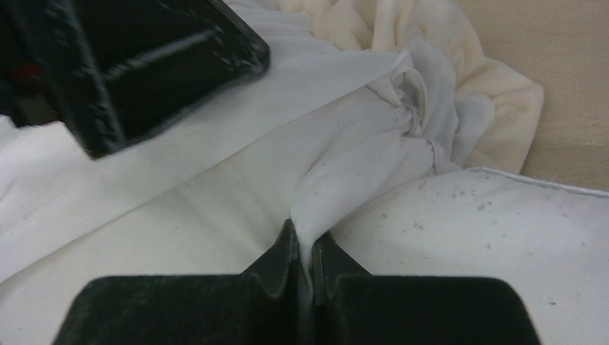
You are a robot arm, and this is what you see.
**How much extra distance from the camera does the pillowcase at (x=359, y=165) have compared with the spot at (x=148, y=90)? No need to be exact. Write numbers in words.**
Thirty-seven millimetres

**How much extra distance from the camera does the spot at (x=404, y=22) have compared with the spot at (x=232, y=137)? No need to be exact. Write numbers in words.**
Thirty-six millimetres

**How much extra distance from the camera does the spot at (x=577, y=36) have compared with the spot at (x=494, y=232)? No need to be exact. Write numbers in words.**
One hundred twenty-four millimetres

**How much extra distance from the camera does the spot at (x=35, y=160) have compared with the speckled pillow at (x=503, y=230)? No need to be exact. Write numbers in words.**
Thirty-nine millimetres

